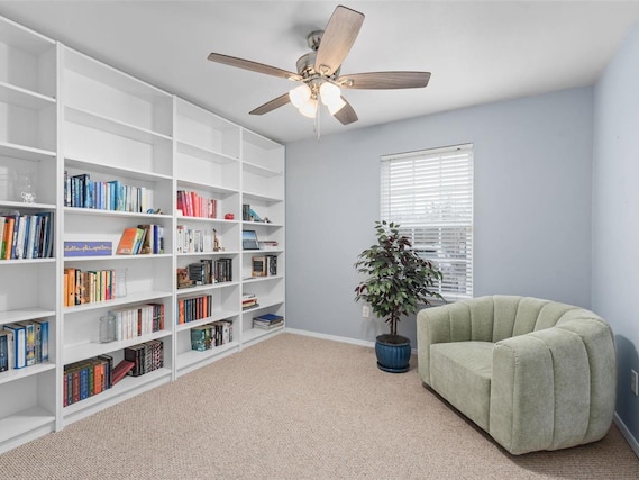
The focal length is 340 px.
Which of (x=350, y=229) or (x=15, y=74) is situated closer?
(x=15, y=74)

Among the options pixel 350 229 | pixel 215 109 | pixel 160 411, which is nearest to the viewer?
pixel 160 411

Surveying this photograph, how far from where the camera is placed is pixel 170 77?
8.63 feet

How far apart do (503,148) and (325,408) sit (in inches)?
108

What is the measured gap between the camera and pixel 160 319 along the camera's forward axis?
2888 millimetres

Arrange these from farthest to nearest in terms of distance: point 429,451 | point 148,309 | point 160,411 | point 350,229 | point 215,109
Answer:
point 350,229 > point 215,109 > point 148,309 > point 160,411 > point 429,451

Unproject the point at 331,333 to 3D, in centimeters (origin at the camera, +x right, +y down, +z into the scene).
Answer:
(14, 112, 409)

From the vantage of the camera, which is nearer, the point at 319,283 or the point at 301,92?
the point at 301,92

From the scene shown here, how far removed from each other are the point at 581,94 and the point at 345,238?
97.1 inches

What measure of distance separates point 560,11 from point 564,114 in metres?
1.26

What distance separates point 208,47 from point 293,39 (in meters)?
0.59

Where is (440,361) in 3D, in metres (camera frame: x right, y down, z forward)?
(0.86, 0.87, 2.48)

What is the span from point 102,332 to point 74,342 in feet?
0.61

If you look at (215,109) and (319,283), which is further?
(319,283)

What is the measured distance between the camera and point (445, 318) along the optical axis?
8.93ft

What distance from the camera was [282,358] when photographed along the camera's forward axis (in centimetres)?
343

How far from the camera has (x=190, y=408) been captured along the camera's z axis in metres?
2.37

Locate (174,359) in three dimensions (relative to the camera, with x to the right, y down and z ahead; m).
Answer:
(-1.25, 1.02, 2.86)

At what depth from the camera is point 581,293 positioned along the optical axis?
2.96 meters

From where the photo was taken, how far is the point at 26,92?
194 centimetres

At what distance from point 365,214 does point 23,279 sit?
3058 mm

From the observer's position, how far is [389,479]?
172 cm

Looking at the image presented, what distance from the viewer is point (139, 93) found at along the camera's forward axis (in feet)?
9.13
